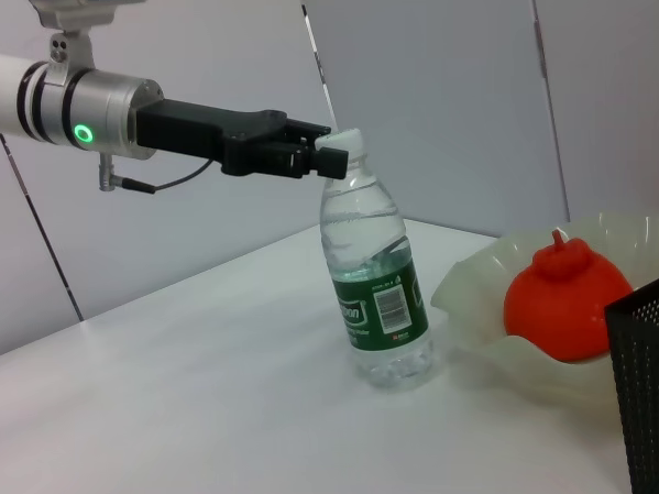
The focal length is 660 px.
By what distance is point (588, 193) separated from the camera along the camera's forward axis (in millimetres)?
579

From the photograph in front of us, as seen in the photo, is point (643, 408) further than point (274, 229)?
No

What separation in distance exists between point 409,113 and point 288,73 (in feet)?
0.661

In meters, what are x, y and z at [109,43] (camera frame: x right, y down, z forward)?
(-0.253, -0.234, 0.780)

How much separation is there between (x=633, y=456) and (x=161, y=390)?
1.313ft

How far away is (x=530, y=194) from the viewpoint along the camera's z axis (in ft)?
2.107

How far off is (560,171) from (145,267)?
0.527 m

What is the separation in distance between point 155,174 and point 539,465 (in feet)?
2.024

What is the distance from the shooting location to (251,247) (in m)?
0.920

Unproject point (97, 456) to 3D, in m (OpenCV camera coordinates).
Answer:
(-0.174, 0.157, 0.507)

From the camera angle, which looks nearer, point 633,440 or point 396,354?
point 633,440

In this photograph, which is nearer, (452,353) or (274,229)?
(452,353)

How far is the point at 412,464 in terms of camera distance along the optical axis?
0.396 metres

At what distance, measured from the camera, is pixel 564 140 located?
22.82 inches

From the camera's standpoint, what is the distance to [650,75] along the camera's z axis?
48.4 centimetres

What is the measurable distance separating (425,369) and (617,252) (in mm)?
179

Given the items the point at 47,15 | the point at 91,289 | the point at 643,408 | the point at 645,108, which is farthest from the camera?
the point at 91,289

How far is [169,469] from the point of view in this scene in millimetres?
464

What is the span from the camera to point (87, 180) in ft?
2.672

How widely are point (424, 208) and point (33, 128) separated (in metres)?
0.482

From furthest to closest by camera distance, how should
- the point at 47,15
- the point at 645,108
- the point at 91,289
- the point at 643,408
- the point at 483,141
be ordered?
the point at 91,289
the point at 483,141
the point at 645,108
the point at 47,15
the point at 643,408

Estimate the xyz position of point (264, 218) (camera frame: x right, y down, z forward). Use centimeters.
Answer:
(-8.9, -3.9, 91.9)

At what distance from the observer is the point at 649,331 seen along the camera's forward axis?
0.264 metres
